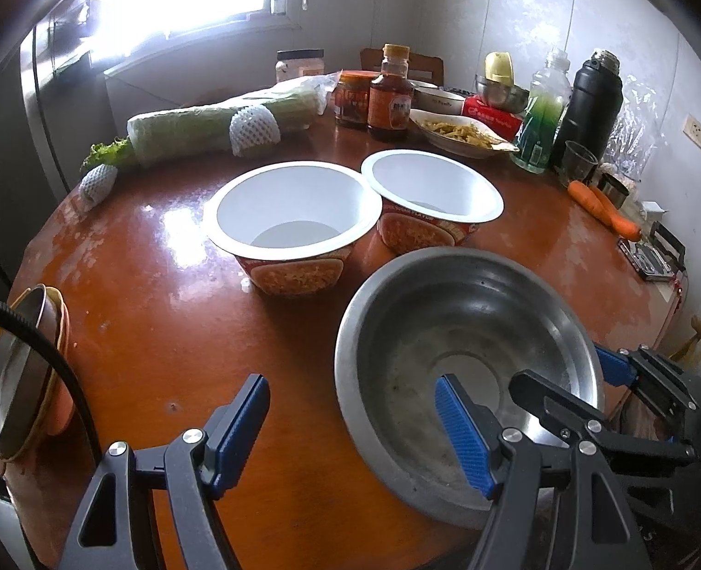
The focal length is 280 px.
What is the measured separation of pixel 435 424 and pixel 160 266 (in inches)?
9.11

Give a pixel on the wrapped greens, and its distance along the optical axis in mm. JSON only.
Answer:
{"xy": [219, 125], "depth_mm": 300}

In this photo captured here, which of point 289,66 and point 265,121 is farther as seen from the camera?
point 289,66

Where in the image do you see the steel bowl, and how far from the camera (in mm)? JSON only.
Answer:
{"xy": [468, 350], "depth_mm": 161}

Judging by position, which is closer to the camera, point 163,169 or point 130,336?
point 130,336

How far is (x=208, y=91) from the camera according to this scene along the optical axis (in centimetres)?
93.5

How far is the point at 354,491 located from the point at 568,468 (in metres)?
0.10

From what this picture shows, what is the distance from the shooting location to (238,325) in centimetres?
16.6

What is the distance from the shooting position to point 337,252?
0.485 ft

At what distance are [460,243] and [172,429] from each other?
221mm

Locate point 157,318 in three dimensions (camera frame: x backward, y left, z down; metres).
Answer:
(-0.165, 0.136, 0.021)

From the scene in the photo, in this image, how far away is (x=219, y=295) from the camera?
0.18 m

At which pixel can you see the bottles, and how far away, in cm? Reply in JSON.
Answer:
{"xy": [390, 102], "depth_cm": 32.7}

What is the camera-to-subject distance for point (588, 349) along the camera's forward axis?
11.5 cm

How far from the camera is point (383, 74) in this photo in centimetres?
31.3

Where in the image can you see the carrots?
(602,203)

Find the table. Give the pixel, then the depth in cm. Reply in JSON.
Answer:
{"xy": [141, 332], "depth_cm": 15.6}

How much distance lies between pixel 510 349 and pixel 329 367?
115 millimetres

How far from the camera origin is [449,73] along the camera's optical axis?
1.00 m

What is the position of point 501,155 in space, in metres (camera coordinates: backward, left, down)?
(-0.405, -0.260, -0.230)

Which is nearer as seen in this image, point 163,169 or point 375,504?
point 375,504

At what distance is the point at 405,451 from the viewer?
4.67 inches
